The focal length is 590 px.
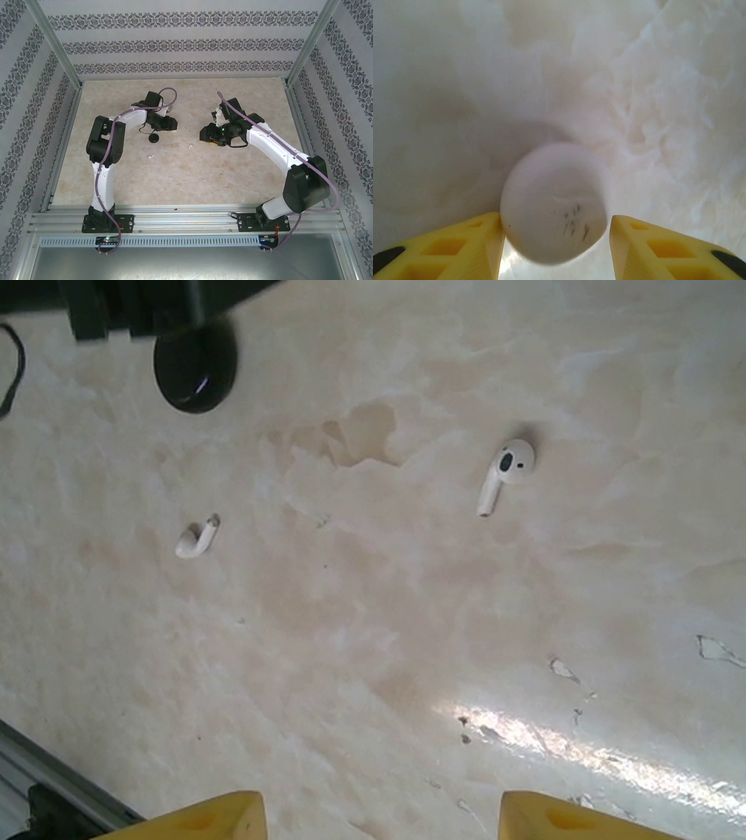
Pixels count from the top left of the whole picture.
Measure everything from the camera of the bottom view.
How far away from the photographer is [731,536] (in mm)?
182

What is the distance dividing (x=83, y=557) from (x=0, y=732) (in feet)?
0.932

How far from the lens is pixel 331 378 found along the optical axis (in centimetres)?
26.8

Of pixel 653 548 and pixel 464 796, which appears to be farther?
pixel 464 796

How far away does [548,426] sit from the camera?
0.212 m

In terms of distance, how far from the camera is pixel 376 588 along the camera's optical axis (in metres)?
0.268

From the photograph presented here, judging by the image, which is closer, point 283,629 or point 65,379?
point 283,629

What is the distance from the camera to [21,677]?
517 mm

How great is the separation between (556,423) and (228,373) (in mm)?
168

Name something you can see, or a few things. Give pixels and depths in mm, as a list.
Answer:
- metal frame rail (33, 771): 534 mm
- black disc (196, 367): 293 mm

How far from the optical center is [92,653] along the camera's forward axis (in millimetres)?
435

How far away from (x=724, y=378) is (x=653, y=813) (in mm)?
148

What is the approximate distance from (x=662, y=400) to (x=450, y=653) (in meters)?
0.123

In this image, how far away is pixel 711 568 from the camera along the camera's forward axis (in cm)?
18.6

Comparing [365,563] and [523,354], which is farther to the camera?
[365,563]

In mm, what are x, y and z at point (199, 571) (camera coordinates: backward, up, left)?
(-344, -7, 100)

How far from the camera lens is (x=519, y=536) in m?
0.224

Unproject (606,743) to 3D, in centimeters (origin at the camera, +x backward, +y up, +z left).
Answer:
(-21.2, -6.8, -8.6)
